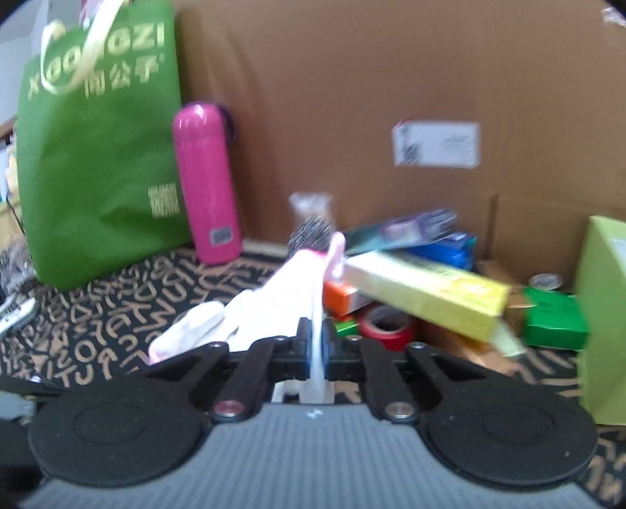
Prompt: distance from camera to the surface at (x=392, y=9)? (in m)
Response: 0.200 m

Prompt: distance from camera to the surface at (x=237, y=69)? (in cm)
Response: 31.7 cm

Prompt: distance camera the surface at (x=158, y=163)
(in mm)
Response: 346 mm

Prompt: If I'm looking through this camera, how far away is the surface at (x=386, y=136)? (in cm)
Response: 27.5 cm

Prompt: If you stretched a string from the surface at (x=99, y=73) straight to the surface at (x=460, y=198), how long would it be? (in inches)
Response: 18.5 in

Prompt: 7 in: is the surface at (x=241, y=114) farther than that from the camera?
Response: yes

